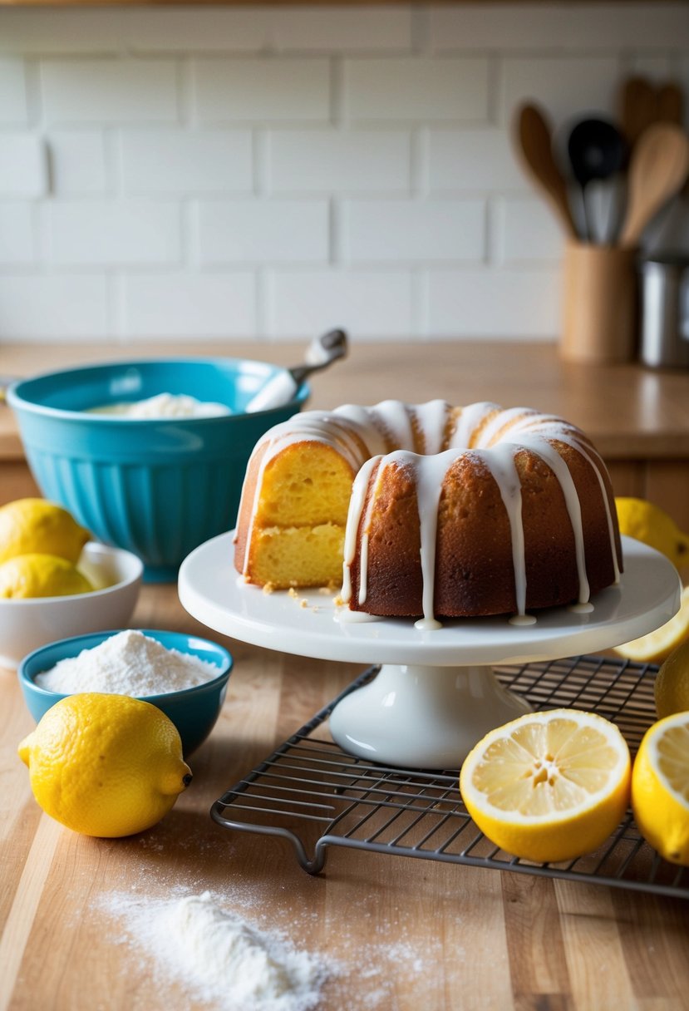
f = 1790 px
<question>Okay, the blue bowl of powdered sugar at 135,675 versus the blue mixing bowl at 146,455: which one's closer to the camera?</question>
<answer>The blue bowl of powdered sugar</answer>
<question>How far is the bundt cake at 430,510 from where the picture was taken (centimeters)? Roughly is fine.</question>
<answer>Around 97 centimeters</answer>
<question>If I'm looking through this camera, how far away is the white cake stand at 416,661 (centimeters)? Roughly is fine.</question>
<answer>Around 93 centimeters</answer>
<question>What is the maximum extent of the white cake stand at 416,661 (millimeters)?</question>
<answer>Around 269 millimeters</answer>
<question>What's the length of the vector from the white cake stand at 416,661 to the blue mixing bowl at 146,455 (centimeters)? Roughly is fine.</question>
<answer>Around 39 centimeters</answer>
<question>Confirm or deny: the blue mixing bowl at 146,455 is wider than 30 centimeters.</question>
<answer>No</answer>
